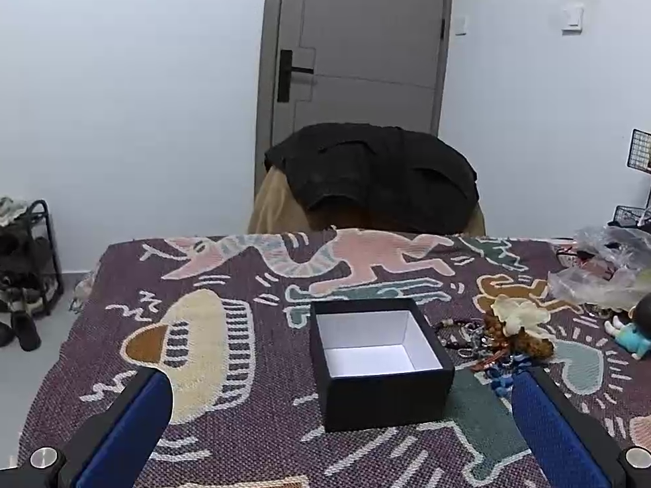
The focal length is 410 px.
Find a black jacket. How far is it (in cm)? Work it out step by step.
Position in the image: (376, 179)
Edges: (267, 152), (478, 195)
Size in pixels = sqrt((478 - 267)^2 + (195 - 152)^2) = 215 px
Physical size: about 48.7 cm
Depth = focal length * physical size / size in pixels = 410 * 48.7 / 215 = 92.9 cm
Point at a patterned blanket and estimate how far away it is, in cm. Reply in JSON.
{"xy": [270, 460], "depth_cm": 27.5}
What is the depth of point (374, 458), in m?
0.286
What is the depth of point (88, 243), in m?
1.694
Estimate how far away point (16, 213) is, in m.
1.371
